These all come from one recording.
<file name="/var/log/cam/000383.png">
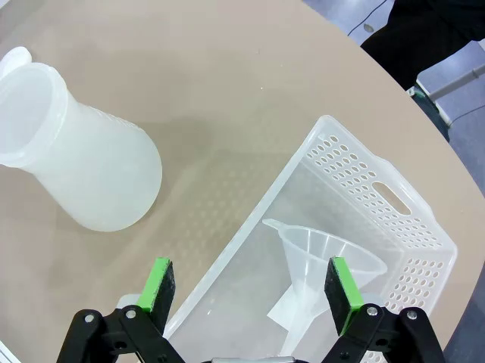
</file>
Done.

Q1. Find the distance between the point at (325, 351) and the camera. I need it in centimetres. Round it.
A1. 26 cm

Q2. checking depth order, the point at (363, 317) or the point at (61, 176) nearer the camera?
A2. the point at (363, 317)

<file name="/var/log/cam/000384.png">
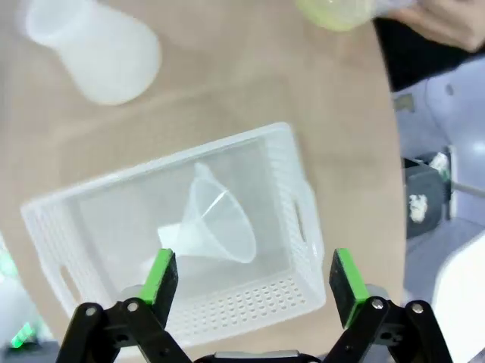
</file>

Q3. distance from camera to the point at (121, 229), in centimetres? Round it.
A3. 31 cm

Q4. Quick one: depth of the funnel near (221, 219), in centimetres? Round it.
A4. 33 cm

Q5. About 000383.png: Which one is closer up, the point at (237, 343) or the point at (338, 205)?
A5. the point at (237, 343)

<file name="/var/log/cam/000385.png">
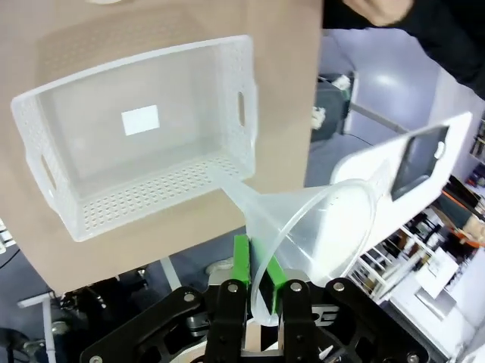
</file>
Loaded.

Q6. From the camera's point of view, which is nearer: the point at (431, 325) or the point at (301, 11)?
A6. the point at (301, 11)

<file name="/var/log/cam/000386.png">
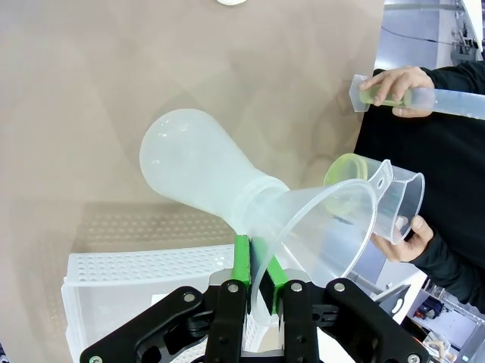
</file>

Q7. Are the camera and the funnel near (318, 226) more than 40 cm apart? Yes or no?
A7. no

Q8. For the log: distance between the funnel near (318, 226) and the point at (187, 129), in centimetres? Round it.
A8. 17 cm

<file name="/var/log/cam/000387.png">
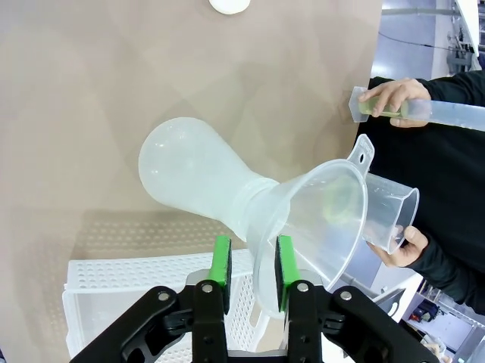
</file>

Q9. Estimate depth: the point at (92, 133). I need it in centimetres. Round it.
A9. 25 cm

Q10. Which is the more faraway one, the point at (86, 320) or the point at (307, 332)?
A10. the point at (86, 320)

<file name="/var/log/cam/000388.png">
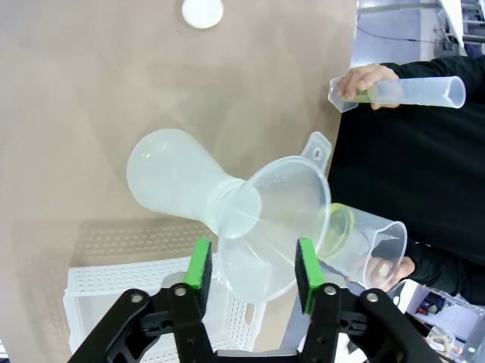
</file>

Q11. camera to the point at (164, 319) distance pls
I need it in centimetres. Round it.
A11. 9 cm

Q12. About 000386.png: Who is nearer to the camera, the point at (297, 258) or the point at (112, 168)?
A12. the point at (297, 258)

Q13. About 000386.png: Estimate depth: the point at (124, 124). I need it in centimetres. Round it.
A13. 27 cm

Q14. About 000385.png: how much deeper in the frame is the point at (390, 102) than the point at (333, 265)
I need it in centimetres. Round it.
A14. 184 cm

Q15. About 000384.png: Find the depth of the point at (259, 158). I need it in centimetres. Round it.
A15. 32 cm

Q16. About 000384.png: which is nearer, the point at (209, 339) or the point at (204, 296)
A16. the point at (209, 339)

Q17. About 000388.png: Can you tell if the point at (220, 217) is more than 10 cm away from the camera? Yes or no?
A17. yes

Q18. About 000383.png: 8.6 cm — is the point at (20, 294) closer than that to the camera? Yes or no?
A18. no

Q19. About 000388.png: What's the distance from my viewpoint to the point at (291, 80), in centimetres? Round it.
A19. 42 cm

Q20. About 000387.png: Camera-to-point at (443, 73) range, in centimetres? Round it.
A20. 277 cm

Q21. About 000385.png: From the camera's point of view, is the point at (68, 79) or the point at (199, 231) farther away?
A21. the point at (199, 231)

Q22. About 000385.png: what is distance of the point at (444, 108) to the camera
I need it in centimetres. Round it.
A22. 263 cm

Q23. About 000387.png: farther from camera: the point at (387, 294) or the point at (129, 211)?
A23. the point at (387, 294)

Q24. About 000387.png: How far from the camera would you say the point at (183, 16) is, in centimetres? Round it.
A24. 26 cm

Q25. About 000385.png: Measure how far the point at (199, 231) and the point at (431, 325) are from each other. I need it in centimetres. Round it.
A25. 455 cm

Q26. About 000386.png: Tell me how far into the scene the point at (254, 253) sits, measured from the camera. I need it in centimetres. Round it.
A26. 13 cm

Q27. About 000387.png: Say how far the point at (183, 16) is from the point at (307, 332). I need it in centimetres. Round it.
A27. 31 cm

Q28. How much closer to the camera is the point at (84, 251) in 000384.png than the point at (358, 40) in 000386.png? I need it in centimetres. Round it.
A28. 11 cm

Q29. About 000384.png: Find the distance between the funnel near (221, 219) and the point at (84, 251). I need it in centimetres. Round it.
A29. 18 cm

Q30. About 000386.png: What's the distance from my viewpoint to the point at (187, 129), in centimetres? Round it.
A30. 28 cm

